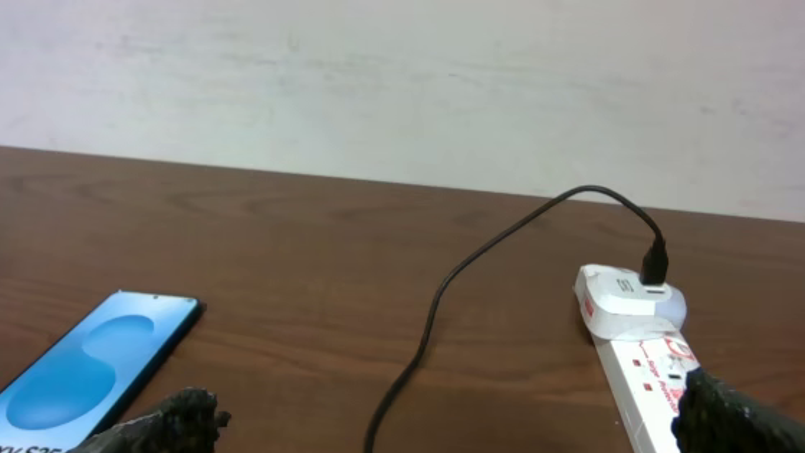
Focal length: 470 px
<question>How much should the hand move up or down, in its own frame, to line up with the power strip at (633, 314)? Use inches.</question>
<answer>down by 4.2 in</answer>
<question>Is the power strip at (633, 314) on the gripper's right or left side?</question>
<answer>right</answer>
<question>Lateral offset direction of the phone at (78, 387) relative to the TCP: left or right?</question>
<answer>left</answer>
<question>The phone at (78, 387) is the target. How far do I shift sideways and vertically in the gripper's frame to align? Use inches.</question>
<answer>left by 8.7 in / down by 4.8 in</answer>
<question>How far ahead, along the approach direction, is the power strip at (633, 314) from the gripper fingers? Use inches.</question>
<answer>8.7 in</answer>
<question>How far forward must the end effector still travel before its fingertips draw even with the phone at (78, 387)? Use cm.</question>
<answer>15.3 cm</answer>
